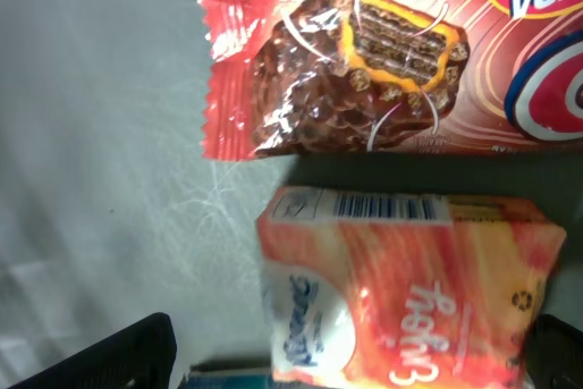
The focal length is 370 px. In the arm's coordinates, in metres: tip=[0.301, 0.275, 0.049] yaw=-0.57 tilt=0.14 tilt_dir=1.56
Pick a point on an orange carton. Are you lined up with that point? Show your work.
Orange carton: pixel (412, 301)
Going straight down, the gripper lands at: (342, 334)
Offset right in the picture ≈ 0.017 m
Offset up in the picture ≈ 0.012 m
Picture right, in the arm's axes = (cos(yaw), sin(yaw)) = (cos(-0.57), sin(-0.57)) = (0.842, -0.540)
Picture up, in the arm's axes = (-sin(yaw), cos(yaw)) = (0.540, 0.842)
Move = offset right × picture right + offset up × picture up = 0.017 × (0.842, -0.540) + 0.012 × (0.540, 0.842) = (0.021, 0.001) m
New position = tip + move = (0.301, 0.275) + (0.021, 0.001) = (0.322, 0.276) m
Distance to move = √(0.021² + 0.001²) = 0.021 m
Lined up (within 0.02 m)? 0.021 ≥ 0.02, so no
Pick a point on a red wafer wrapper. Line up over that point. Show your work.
Red wafer wrapper: pixel (457, 68)
Going straight down, the gripper lands at: (342, 334)
Offset right in the picture ≈ 0.025 m
Offset up in the picture ≈ 0.065 m
Picture right, in the arm's axes = (cos(yaw), sin(yaw)) = (cos(-0.57), sin(-0.57)) = (0.842, -0.540)
Picture up, in the arm's axes = (-sin(yaw), cos(yaw)) = (0.540, 0.842)
Move = offset right × picture right + offset up × picture up = 0.025 × (0.842, -0.540) + 0.065 × (0.540, 0.842) = (0.056, 0.041) m
New position = tip + move = (0.301, 0.275) + (0.056, 0.041) = (0.357, 0.316) m
Distance to move = √(0.056² + 0.041²) = 0.069 m
Lined up before moving (within 0.02 m)? 0.069 ≥ 0.02, so no
